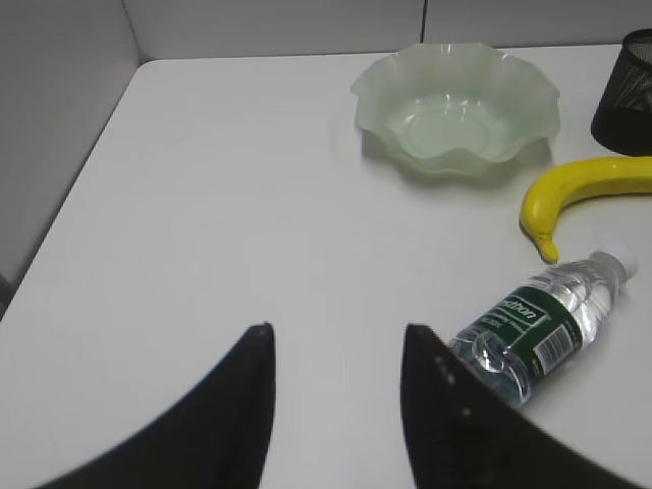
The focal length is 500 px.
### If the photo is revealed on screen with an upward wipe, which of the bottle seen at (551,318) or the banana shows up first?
the bottle

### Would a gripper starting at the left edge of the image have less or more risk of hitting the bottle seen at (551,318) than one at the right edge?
less

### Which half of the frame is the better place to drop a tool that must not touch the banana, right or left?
left

